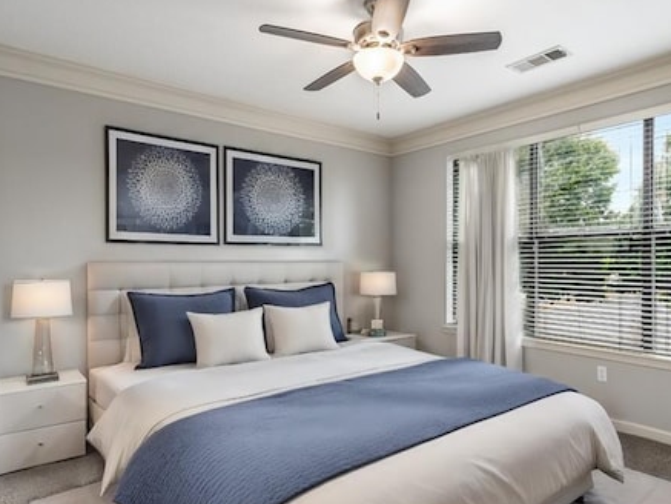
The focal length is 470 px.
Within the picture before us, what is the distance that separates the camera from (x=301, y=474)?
1565 millimetres

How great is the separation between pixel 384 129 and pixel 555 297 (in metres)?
2.35

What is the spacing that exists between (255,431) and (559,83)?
11.1 feet

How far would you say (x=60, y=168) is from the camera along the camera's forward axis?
346 cm

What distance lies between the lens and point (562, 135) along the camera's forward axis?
3787mm

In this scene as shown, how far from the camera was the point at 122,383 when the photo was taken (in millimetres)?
2917

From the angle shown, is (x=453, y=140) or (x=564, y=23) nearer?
(x=564, y=23)

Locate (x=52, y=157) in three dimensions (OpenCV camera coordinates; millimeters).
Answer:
(-1968, -659, 3438)

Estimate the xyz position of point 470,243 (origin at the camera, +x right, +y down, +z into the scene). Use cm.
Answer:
(128, -8, 441)

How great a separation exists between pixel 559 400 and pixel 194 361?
7.63 feet

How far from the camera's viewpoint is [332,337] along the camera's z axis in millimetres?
3801

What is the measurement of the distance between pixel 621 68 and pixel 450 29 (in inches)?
57.7

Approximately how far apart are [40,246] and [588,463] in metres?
3.60

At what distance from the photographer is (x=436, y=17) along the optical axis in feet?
8.69

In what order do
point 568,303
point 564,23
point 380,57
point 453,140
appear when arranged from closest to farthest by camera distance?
point 380,57 → point 564,23 → point 568,303 → point 453,140

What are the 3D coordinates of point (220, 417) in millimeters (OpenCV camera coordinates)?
(-496, 719, 2080)

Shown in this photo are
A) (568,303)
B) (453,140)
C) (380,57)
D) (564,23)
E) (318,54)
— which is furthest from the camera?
(453,140)

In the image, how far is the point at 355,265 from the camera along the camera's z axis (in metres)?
5.05

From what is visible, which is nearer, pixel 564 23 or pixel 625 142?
pixel 564 23

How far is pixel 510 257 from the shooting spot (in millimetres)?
4100

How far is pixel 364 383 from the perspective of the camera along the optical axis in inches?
105

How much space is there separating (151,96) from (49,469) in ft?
8.81

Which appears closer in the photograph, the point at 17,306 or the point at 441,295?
the point at 17,306
